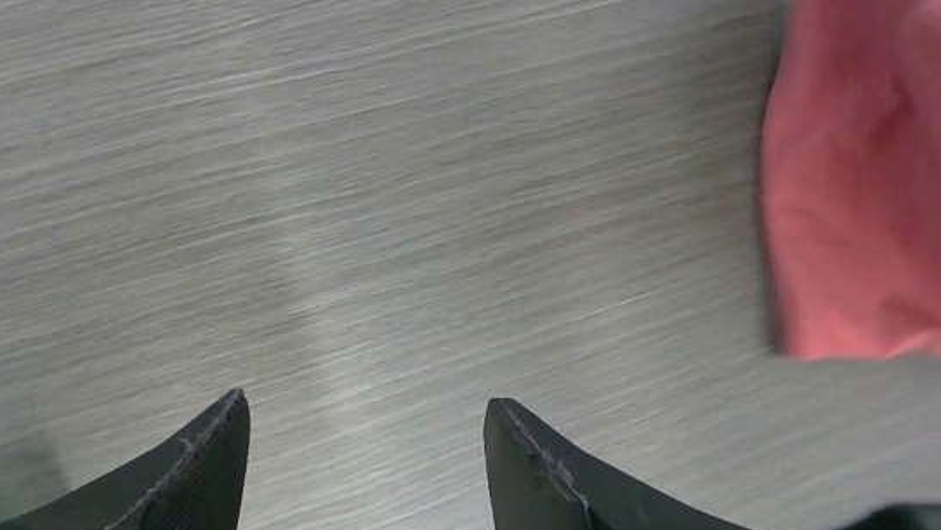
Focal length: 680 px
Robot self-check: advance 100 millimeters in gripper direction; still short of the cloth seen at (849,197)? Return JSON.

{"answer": true}

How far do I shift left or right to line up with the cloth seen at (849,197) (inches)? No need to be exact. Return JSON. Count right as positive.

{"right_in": 11}

